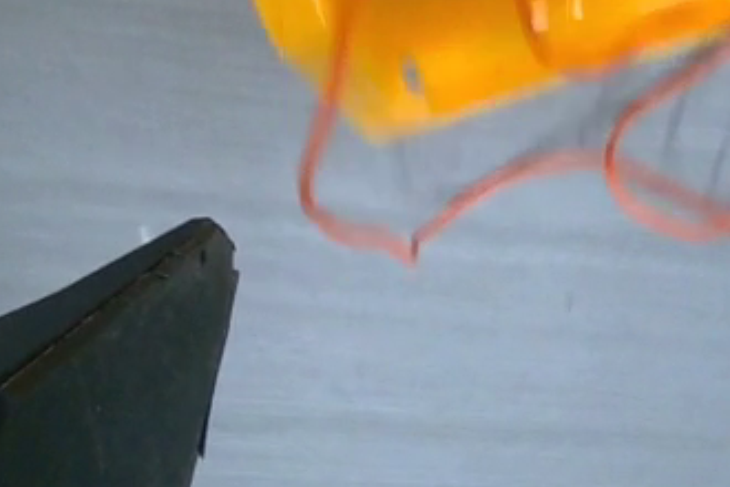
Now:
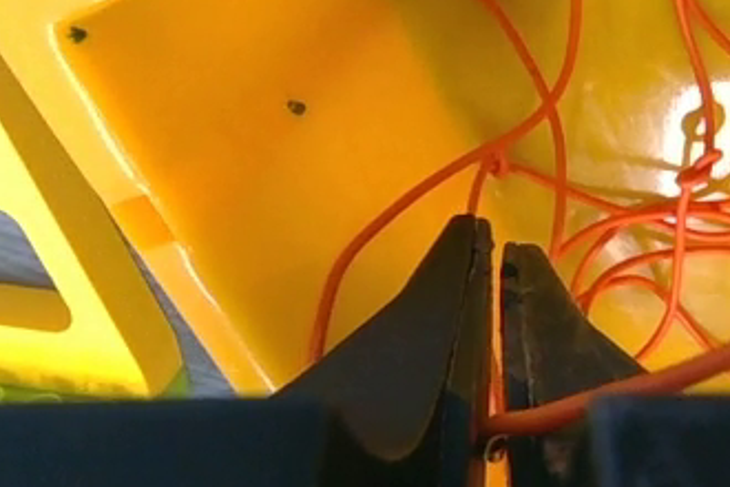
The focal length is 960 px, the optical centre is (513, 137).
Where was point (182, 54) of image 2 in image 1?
out of view
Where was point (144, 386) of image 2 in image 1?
out of view
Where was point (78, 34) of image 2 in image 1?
out of view
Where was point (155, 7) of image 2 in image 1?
out of view
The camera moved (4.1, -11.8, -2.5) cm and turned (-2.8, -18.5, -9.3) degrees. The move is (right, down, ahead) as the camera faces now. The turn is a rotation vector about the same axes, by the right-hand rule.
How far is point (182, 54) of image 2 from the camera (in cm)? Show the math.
Same point in image 1: out of view, so can't triangulate
Depth by eye: about 12.9 cm
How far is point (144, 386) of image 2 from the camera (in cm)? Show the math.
Same point in image 1: out of view, so can't triangulate
Depth by eye: about 22.5 cm
